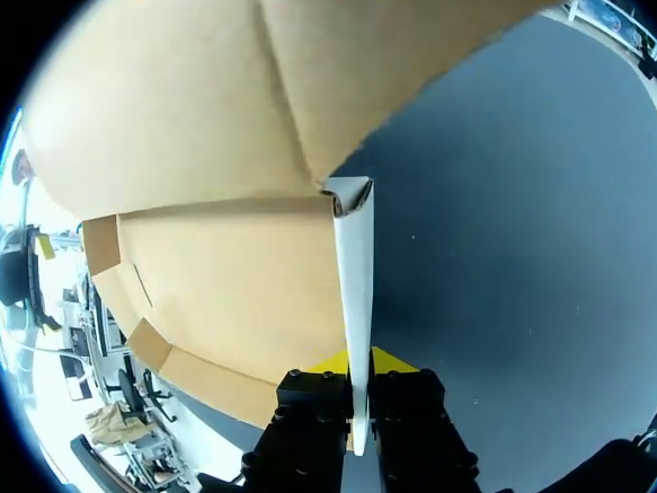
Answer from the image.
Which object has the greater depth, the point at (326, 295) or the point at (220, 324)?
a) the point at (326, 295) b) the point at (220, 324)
b)

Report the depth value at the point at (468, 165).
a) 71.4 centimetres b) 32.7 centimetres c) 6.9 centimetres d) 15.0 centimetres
d)

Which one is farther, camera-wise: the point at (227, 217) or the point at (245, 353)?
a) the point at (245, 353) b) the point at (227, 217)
a)

